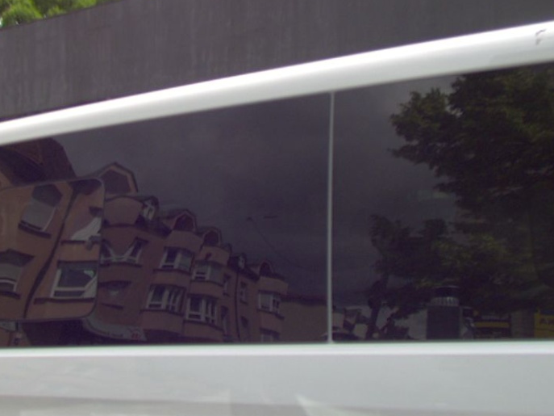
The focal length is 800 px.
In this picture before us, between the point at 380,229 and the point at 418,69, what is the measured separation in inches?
12.4

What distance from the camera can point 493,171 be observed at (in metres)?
1.55

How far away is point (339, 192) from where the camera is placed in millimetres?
1832

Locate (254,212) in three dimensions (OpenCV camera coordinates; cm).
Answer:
(-5, 1, 176)

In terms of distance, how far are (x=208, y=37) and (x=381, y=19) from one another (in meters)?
0.42

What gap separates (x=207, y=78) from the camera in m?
1.89

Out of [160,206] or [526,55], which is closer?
[526,55]

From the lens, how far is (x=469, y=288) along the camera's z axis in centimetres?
168

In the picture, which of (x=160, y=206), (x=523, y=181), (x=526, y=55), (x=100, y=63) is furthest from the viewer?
(x=100, y=63)

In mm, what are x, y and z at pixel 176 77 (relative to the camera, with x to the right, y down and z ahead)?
(-213, -264, 1690)

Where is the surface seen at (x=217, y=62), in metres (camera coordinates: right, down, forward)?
(-0.15, -0.33, 1.93)

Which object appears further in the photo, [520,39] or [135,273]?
[135,273]

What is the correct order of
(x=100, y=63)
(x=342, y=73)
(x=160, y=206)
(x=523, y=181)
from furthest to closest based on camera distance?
(x=100, y=63)
(x=160, y=206)
(x=342, y=73)
(x=523, y=181)

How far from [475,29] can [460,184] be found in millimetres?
279

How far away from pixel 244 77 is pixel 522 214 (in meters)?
0.72

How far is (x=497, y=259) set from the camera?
1518 millimetres

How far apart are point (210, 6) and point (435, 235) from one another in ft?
2.30

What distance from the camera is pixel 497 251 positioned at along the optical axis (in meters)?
1.49

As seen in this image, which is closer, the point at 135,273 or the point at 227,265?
the point at 227,265

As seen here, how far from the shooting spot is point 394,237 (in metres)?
1.43

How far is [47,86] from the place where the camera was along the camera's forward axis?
207cm

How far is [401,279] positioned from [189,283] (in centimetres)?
57

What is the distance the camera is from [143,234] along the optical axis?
1896 mm
